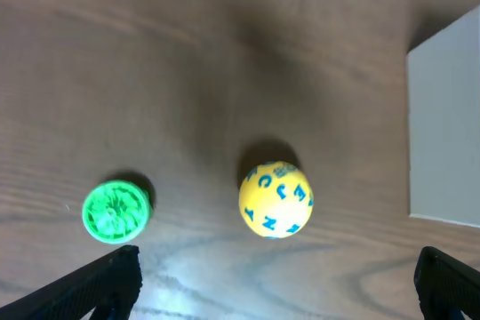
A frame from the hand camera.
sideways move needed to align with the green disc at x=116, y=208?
left 131 millimetres
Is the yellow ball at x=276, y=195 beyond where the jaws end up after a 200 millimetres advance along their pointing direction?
nope
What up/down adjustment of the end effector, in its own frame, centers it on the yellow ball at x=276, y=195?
down 53 millimetres
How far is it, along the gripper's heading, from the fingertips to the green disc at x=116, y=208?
127 millimetres
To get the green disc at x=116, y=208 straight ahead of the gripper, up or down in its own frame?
down
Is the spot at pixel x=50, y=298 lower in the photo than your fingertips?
yep
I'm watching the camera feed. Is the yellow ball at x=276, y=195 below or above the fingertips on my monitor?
above
